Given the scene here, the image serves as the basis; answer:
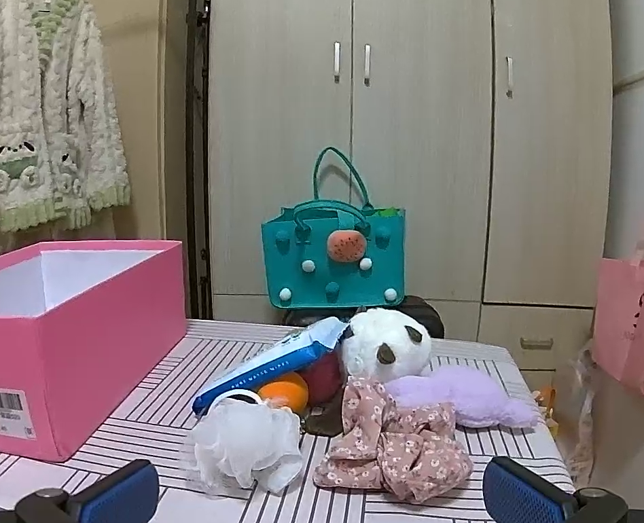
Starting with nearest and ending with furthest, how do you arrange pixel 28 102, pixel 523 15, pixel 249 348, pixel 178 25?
pixel 249 348 < pixel 28 102 < pixel 523 15 < pixel 178 25

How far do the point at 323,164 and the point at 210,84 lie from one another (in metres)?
0.35

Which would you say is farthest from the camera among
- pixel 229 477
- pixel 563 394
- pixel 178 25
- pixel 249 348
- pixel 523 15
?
pixel 178 25

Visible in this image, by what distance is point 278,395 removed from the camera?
36.7cm

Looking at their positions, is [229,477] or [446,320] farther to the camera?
[446,320]

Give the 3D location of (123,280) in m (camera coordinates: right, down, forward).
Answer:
(-0.166, 0.012, 0.405)

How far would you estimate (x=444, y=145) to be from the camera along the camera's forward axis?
1217 mm

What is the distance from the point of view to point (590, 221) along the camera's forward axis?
1234 millimetres

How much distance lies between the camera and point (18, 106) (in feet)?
3.12

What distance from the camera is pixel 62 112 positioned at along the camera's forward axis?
43.78 inches

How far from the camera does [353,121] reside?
1.22m

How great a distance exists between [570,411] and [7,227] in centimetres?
145.5

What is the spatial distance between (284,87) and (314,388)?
3.182ft

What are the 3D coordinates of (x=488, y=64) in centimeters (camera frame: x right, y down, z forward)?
(41.5, -51.5, 117.4)

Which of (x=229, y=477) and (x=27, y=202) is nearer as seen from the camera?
(x=229, y=477)

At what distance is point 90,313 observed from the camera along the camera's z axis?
352 mm

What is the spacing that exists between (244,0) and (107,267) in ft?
2.98

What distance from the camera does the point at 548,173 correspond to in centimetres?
121.7

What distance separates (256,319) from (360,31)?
2.592 ft

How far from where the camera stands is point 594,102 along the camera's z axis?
117.3 centimetres

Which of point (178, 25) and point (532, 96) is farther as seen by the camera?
point (178, 25)

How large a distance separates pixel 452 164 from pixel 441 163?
0.097 ft

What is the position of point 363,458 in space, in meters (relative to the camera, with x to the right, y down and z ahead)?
(0.026, 0.122, 0.297)
